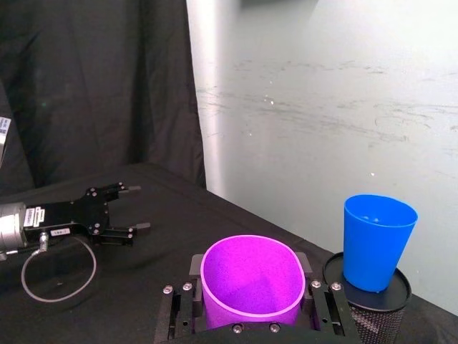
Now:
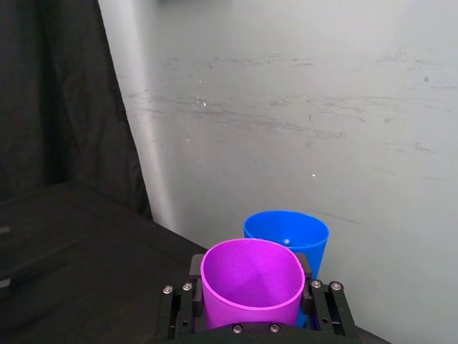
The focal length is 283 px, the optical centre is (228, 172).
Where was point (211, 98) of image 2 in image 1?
[279, 97]
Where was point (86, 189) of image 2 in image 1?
[162, 170]
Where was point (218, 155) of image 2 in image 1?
[279, 150]
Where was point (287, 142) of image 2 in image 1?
[350, 142]
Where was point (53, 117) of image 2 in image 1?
[139, 105]
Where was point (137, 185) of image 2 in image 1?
[199, 171]
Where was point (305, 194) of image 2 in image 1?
[362, 191]
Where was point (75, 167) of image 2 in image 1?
[150, 150]
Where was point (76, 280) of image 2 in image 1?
[174, 238]
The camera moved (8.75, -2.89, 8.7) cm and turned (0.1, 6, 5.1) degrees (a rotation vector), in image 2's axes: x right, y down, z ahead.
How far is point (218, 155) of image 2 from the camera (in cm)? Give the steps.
Same point in image 1: (279, 150)
Lens distortion: small
With the camera's turn undone = (279, 150) rotated by (-0.1, -6, -5.1) degrees = (247, 148)
Shift in x = 247 - 218 = 29 px
Pixels from centre = 247 - 228 = 19 px
Depth = (focal length · move right - pixels from centre · move ahead) / shift = (283 · 8.75 - 19 · 8.7) / 29 = (2476.25 - 165.3) / 29 = 2310.95 / 29 = 79.7 cm
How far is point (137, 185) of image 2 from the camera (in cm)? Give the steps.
Same point in image 1: (199, 171)
Lens distortion: small
With the camera's turn undone = (199, 171) rotated by (-0.1, -6, -5.1) degrees = (169, 175)
Shift in x = 169 - 137 = 32 px
Pixels from centre = 169 - 228 = -59 px
Depth = (focal length · move right - pixels from centre · move ahead) / shift = (283 · 8.75 - (-59) · 8.7) / 32 = (2476.25 - (-513.3)) / 32 = 2989.55 / 32 = 93.4 cm
